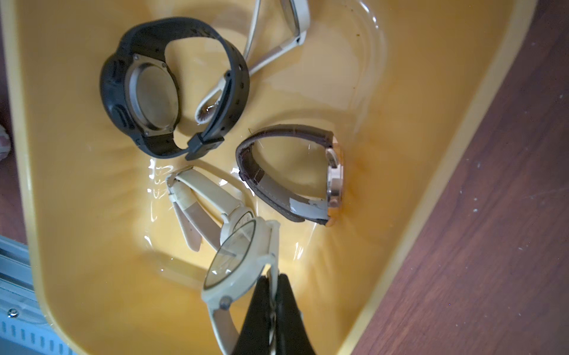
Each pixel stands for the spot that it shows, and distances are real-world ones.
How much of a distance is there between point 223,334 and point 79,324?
0.099 m

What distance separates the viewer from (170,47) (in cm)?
12.1

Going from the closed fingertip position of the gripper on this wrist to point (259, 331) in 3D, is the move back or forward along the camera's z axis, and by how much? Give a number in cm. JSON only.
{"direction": "back", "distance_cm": 3.1}

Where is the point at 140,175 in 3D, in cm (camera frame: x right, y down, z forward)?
(-9.6, 0.1, 14.2)

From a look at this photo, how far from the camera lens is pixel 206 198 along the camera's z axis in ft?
0.444

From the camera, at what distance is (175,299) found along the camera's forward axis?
156 millimetres

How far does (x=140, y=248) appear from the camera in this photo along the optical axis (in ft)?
0.512

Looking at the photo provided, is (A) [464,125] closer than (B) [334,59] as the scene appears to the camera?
Yes

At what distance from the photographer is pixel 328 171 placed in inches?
4.79

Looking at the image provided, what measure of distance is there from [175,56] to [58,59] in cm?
5.3

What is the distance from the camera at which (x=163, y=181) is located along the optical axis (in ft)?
0.479

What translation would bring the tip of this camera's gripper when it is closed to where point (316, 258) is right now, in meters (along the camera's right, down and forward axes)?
(0.030, 0.008, 0.053)

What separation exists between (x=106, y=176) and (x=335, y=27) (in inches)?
6.33

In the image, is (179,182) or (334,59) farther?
(179,182)

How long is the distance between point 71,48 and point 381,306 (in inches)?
10.04

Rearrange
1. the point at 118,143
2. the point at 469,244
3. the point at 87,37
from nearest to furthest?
the point at 87,37
the point at 118,143
the point at 469,244

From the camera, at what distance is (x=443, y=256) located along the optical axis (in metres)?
0.152

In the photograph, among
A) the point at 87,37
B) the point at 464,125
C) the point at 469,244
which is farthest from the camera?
the point at 469,244

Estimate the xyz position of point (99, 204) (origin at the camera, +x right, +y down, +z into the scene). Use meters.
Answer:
(-0.109, 0.018, 0.125)

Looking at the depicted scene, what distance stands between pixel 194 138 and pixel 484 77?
123mm

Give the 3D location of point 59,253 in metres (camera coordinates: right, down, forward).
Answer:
(-0.116, 0.040, 0.107)

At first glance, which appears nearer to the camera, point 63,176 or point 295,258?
point 63,176

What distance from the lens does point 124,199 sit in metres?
0.138

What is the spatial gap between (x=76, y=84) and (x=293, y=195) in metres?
0.128

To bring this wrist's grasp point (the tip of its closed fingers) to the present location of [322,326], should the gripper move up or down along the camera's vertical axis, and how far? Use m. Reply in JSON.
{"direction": "down", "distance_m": 0.031}

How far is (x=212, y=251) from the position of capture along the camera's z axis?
0.519ft

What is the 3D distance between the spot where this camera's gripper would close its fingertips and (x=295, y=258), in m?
0.065
